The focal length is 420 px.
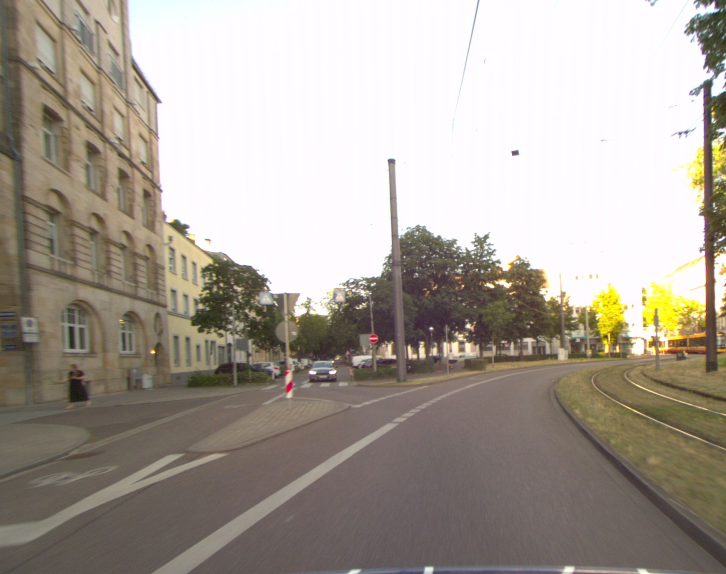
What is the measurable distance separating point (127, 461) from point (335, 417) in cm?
441

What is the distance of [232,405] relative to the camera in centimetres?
1613

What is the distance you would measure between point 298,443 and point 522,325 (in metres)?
38.8

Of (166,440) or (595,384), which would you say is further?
(595,384)

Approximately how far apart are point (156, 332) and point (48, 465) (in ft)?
79.5

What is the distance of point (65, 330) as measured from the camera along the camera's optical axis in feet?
70.2

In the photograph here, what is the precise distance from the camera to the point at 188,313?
110 ft

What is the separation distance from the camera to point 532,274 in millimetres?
42507

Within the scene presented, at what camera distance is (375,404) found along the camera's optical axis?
13.0m

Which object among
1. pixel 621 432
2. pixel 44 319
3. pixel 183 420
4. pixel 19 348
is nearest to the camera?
pixel 621 432

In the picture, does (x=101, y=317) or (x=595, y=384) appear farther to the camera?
(x=101, y=317)

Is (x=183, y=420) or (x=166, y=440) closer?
(x=166, y=440)

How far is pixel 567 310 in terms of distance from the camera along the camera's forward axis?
46982 mm

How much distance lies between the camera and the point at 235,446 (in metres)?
7.58

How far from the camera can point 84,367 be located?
21.9 m

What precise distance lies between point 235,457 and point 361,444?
209 cm

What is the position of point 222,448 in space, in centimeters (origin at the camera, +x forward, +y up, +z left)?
(750, -287, 243)

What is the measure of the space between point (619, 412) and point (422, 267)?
28424mm

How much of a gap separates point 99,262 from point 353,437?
2168 cm

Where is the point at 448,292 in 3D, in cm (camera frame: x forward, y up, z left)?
(3636, -43, -776)

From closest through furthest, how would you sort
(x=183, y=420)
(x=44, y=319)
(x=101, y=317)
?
(x=183, y=420)
(x=44, y=319)
(x=101, y=317)

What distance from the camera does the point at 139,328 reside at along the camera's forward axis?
27899 mm

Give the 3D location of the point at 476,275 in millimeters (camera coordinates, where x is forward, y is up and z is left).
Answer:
(38044, 1111, -10778)
